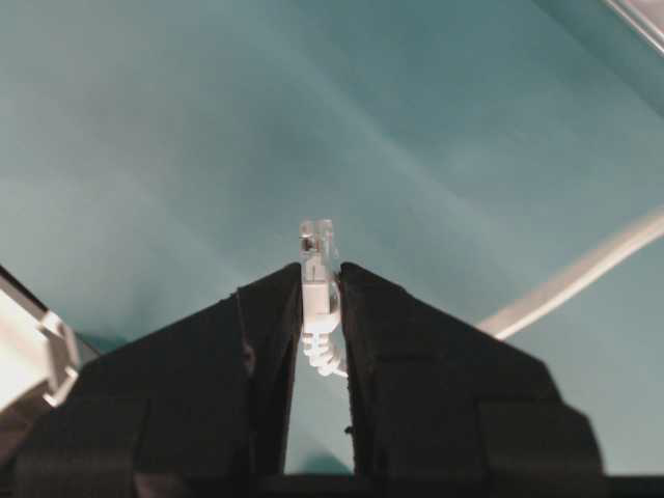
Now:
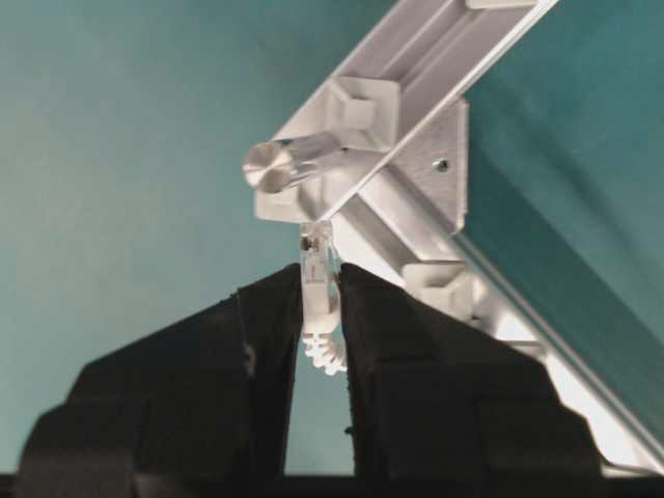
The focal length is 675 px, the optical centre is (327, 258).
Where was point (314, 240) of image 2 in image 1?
moved
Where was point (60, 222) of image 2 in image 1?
out of view
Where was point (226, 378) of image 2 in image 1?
on the gripper
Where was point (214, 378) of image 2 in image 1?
on the gripper
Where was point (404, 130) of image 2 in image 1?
out of view
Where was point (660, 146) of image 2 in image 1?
out of view
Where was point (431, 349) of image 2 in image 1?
on the gripper
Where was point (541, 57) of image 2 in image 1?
out of view
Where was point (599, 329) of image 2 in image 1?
out of view
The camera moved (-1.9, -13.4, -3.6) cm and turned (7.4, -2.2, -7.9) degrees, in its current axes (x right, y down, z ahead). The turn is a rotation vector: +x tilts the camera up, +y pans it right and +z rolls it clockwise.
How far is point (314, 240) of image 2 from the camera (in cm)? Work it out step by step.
Same point in image 1: it moved, so can't triangulate
Estimated depth: about 15.9 cm
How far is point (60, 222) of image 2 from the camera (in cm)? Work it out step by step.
Same point in image 1: out of view, so can't triangulate
Estimated depth: about 26.7 cm
